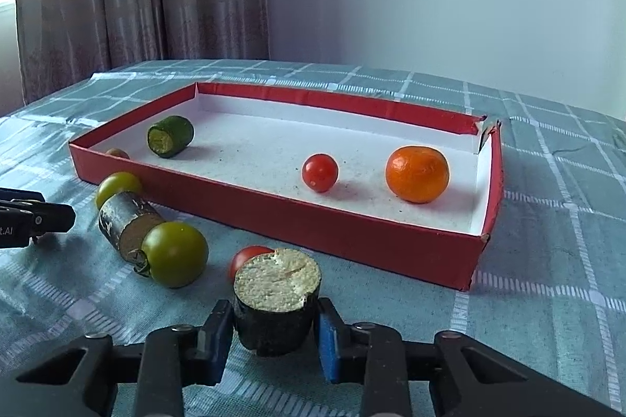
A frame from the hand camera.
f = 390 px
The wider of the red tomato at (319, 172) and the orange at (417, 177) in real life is the orange.
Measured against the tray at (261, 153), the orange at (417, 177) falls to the right in the image.
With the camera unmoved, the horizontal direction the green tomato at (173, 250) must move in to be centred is right.
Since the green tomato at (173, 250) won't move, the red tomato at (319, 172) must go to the left in the image to meet it.
